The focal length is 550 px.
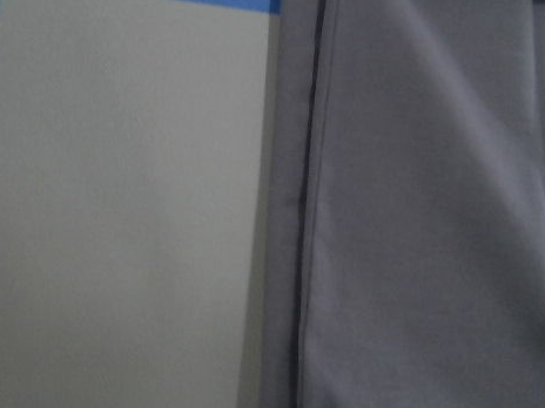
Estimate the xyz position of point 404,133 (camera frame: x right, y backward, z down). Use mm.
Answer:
(55, -226, -30)

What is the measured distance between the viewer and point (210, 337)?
0.194 m

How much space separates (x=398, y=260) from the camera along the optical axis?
21.2 centimetres

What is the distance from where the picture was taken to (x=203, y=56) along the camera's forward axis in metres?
0.219

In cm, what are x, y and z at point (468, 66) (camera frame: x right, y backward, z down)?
(8.7, -23.9, -6.2)

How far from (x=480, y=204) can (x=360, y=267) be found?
0.198 ft

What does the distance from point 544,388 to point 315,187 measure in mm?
120

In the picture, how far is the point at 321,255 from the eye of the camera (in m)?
0.207

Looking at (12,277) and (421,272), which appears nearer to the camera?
(12,277)

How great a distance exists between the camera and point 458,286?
0.213 meters

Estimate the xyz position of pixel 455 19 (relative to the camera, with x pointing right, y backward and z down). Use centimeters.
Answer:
(8.3, -24.4, -8.5)

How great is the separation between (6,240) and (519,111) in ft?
0.694

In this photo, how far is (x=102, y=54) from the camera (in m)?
0.213

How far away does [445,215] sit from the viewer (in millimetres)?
220

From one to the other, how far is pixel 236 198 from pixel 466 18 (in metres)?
0.138

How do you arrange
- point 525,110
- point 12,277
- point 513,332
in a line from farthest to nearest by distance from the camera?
1. point 525,110
2. point 513,332
3. point 12,277

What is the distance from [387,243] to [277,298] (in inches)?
1.91

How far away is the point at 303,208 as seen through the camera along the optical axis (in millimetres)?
211

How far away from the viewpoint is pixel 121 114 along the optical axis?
0.684ft

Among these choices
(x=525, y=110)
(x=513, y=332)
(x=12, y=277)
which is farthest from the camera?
(x=525, y=110)

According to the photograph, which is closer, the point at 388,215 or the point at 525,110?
the point at 388,215

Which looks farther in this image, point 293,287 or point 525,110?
point 525,110

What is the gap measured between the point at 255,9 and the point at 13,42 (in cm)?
9.4
